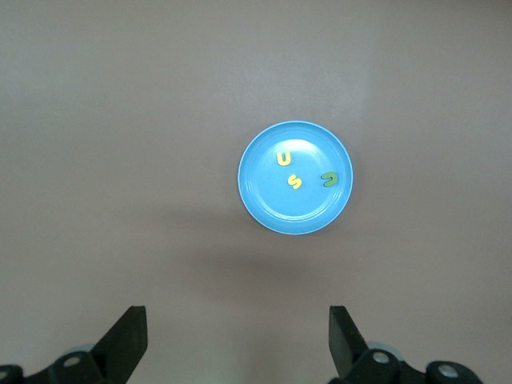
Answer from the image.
(1) Looking at this frame, should the TCP go left to align with the blue plate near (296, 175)?
Solution: nope
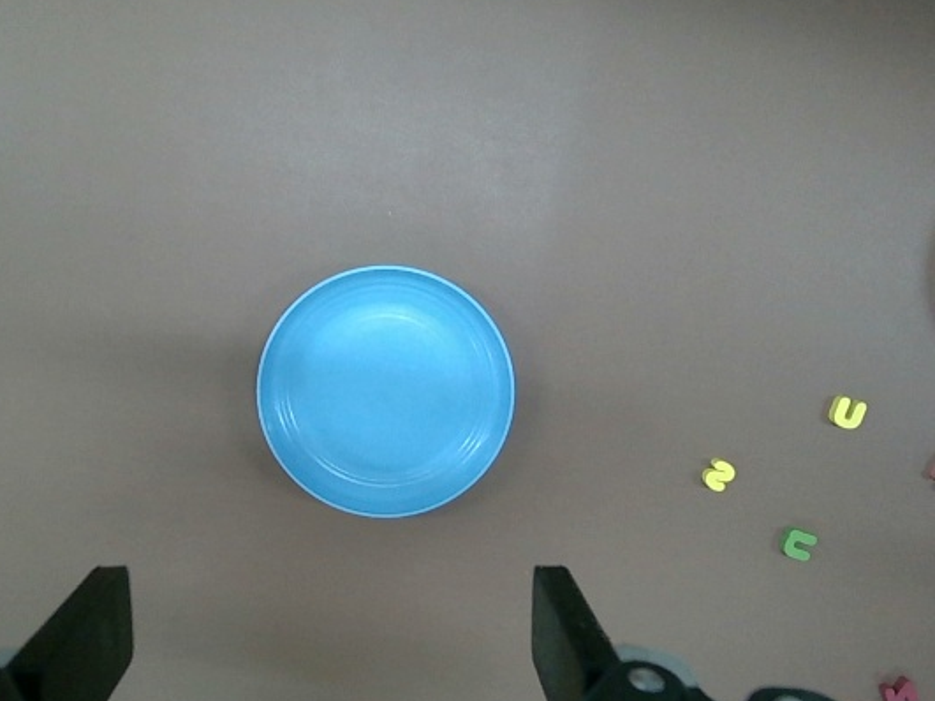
(2) Looking at this frame, should the TCP go left to align with the blue plate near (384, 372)?
Solution: nope
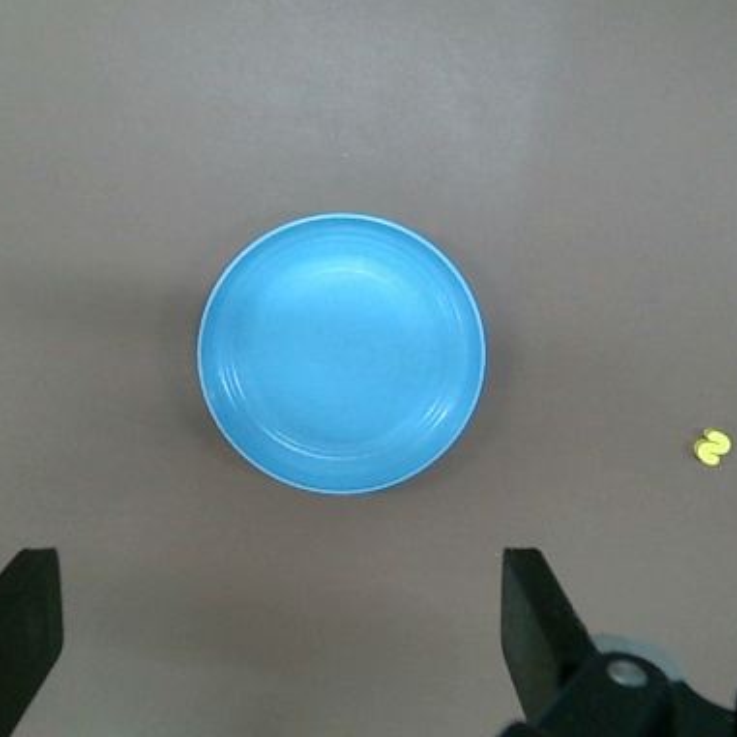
(3) Looking at this frame, should the TCP go left to align with the blue plate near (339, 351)?
Solution: nope
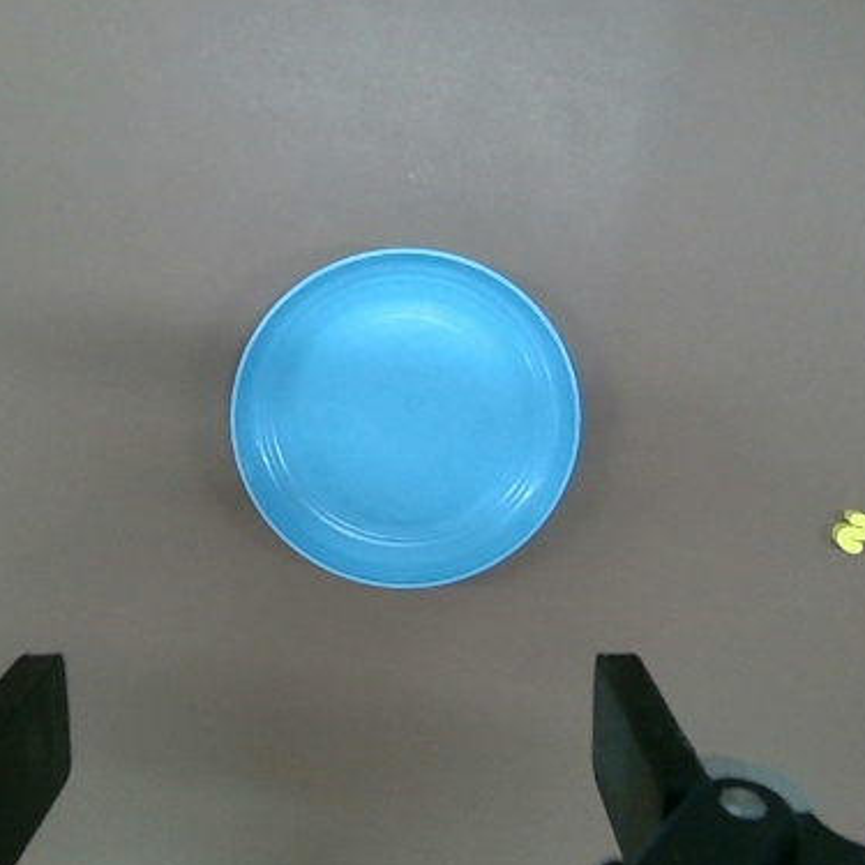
(4) Looking at this frame, should the TCP go left to align with the blue plate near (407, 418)?
Solution: nope
